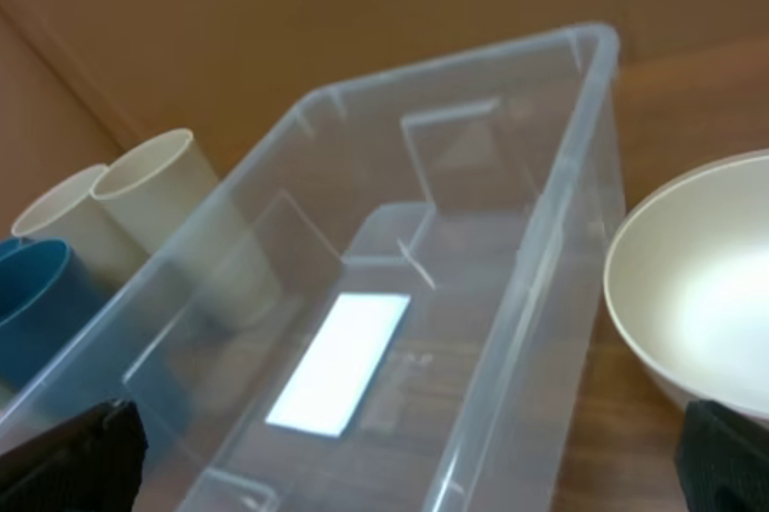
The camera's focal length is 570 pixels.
The forward distance from the fingertips along the tool axis to the container near column 426, row 191 is 16.3 inches.
To bring the tool in line with the container near column 426, row 191, nudge it right.
